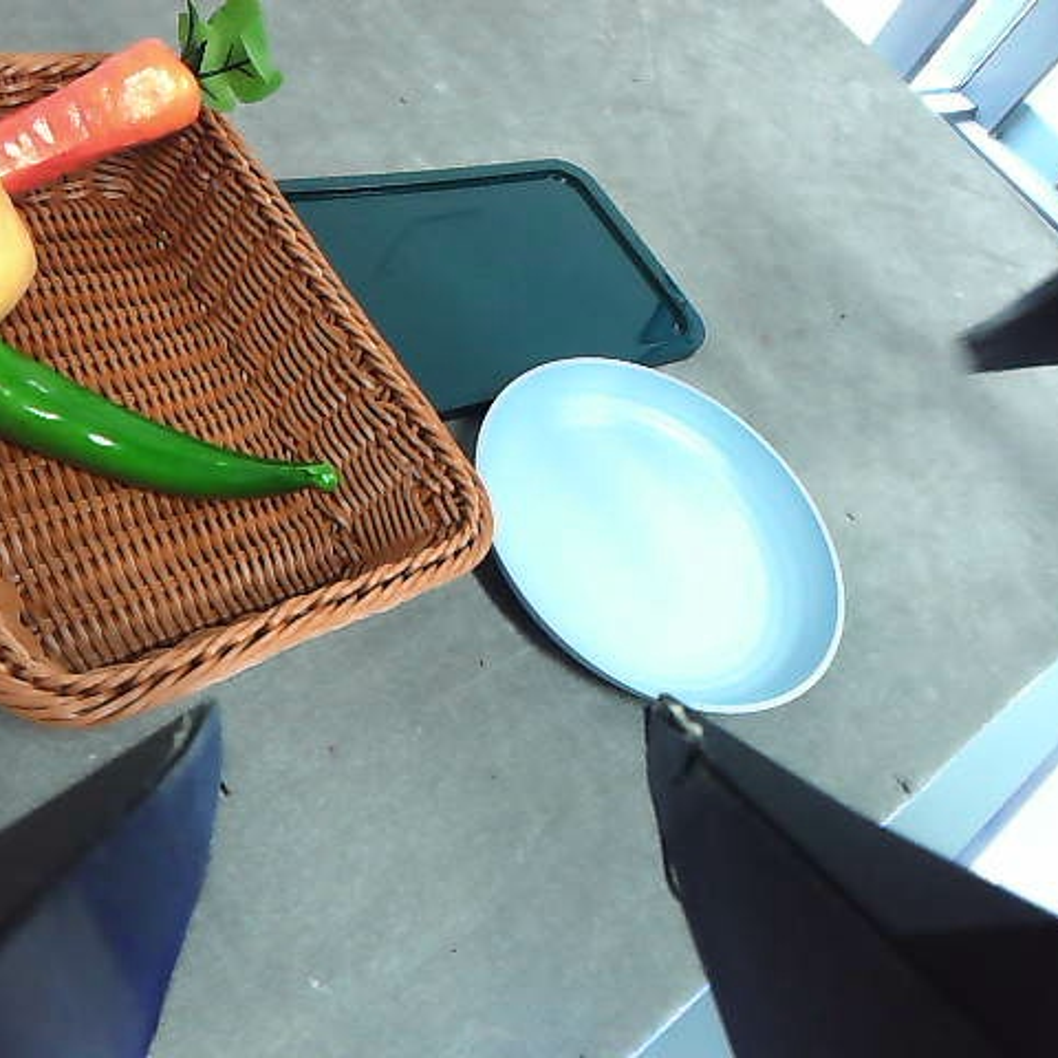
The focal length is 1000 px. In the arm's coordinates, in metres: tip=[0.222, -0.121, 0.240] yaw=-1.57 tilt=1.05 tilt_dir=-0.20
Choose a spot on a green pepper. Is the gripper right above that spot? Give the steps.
Green pepper: pixel (102, 419)
Where the gripper would land: (193, 1057)
Gap right in the picture: about -0.068 m
Gap up in the picture: about 0.198 m
Picture right, in the arm's axes = (cos(yaw), sin(yaw)) = (cos(-1.57), sin(-1.57)) = (0.001, -1.000)
Picture up, in the arm's axes = (-sin(yaw), cos(yaw)) = (1.000, 0.001)
Move = gap right * picture right + gap up * picture up = -0.068 * (0.001, -1.000) + 0.198 * (1.000, 0.001) = (0.198, 0.068) m
New position = tip + move = (0.222, -0.121) + (0.198, 0.068) = (0.420, -0.053) m
Length of the move = sqrt(0.198^2 + 0.068^2) = 0.209 m
Lined up (within 0.02 m)? 0.209 >= 0.02, so no
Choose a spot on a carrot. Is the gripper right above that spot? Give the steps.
Carrot: pixel (80, 122)
Where the gripper would land: (193, 1057)
Gap right in the picture: about -0.103 m
Gap up in the picture: about 0.326 m
Picture right, in the arm's axes = (cos(yaw), sin(yaw)) = (cos(-1.57), sin(-1.57)) = (0.001, -1.000)
Picture up, in the arm's axes = (-sin(yaw), cos(yaw)) = (1.000, 0.001)
Move = gap right * picture right + gap up * picture up = -0.103 * (0.001, -1.000) + 0.326 * (1.000, 0.001) = (0.326, 0.103) m
New position = tip + move = (0.222, -0.121) + (0.326, 0.103) = (0.548, -0.018) m
Length of the move = sqrt(0.326^2 + 0.103^2) = 0.342 m
Lined up (within 0.02 m)? 0.342 >= 0.02, so no
